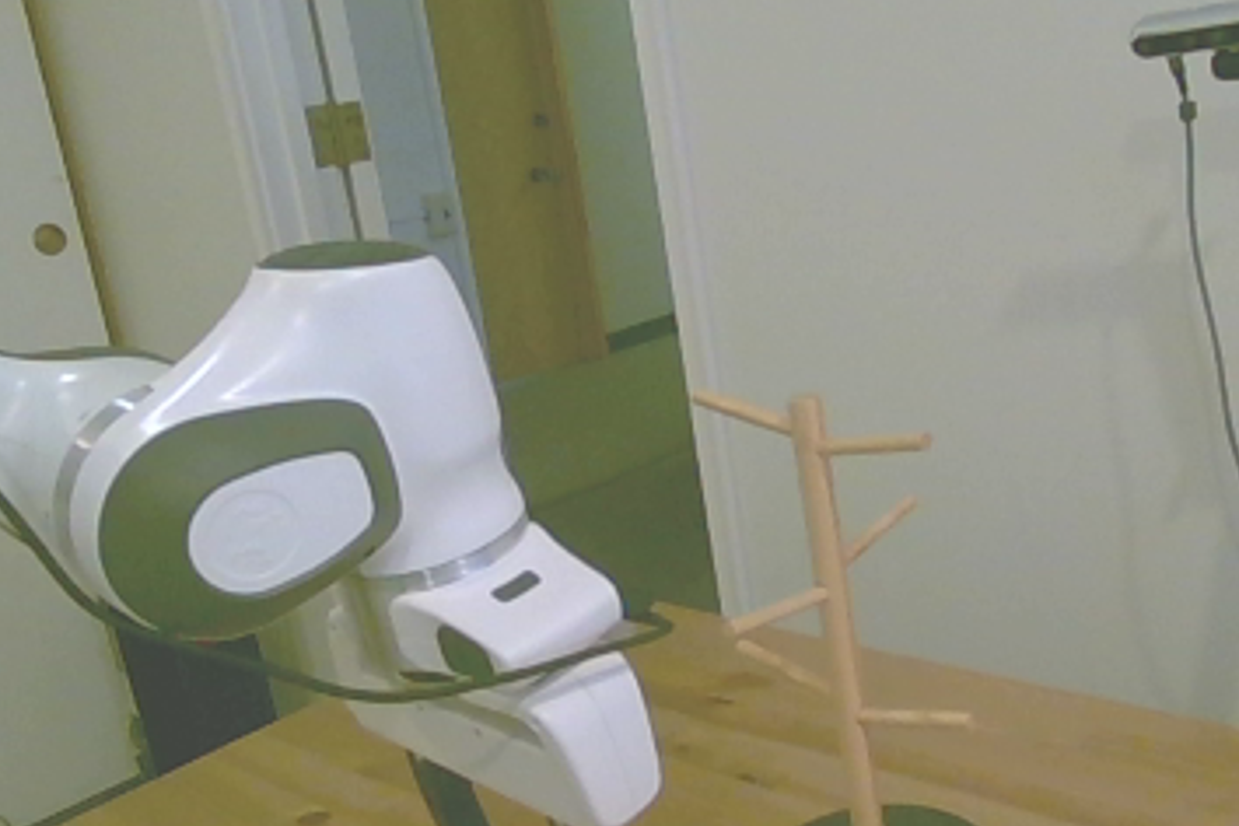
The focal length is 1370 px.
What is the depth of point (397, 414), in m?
0.54
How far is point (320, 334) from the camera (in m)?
0.53
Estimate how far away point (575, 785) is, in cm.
57.7
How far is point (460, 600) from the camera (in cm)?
57.1
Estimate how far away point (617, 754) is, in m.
0.57
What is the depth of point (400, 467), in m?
0.54
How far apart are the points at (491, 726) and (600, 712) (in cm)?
6.8
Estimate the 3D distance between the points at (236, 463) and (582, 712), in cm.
17.0
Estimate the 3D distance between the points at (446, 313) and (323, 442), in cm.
7.8
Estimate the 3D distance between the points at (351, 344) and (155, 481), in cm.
8.9
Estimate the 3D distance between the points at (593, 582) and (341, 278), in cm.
16.3
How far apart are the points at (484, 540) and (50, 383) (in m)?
0.19
